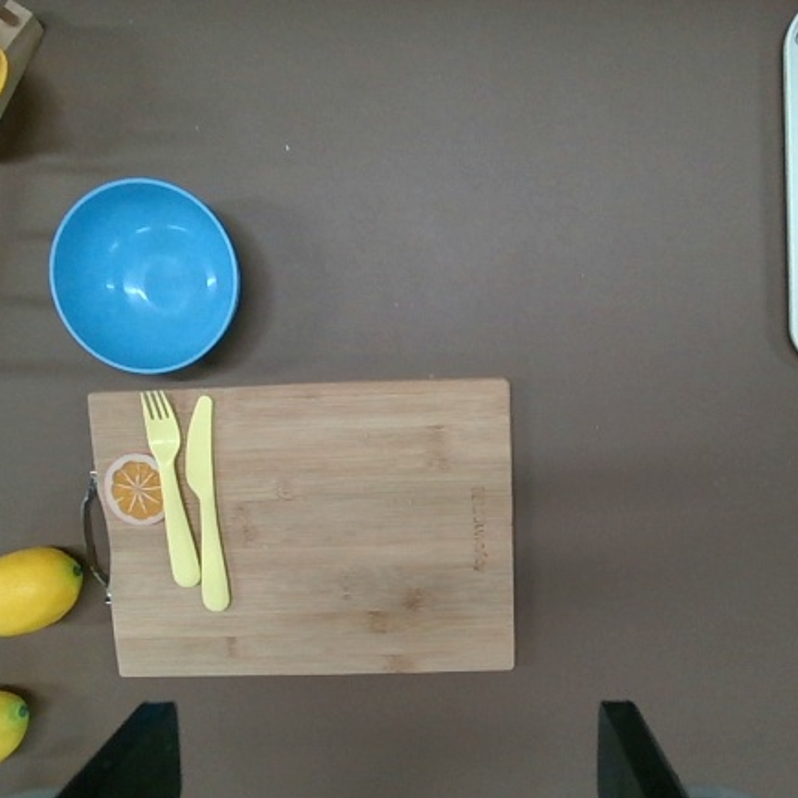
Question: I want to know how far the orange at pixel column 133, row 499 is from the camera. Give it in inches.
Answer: approximately 22.0 in

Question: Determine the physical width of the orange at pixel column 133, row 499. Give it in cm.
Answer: approximately 4.6 cm

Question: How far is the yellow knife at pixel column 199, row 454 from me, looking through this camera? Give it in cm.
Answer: approximately 55.3 cm

